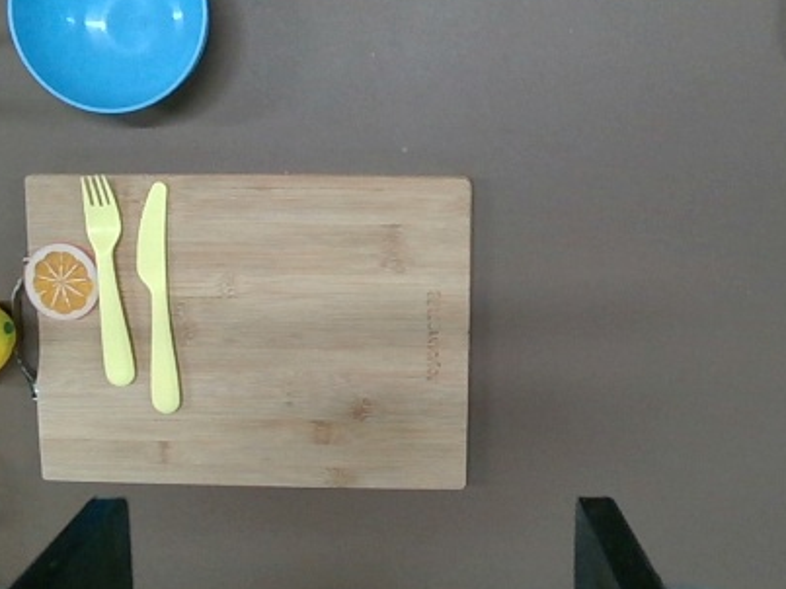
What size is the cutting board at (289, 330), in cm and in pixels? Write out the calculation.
Physical span ≈ 34.2 cm
Endpoints: (21, 327), (468, 333)
Span in the image = √((468 − 21)² + (333 − 327)²) = 447 px
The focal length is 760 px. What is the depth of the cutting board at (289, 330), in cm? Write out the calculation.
Distance = focal length × physical span ÷ span in the image = 760 × 34.2 ÷ 447 = 58.1 cm
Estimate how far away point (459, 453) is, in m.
0.574
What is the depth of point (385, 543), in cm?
59.5
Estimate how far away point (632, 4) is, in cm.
54.6
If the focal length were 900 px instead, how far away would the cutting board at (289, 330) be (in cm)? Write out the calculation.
Distance = focal length × physical span ÷ span in the image = 900 × 34.2 ÷ 447 = 68.9 cm
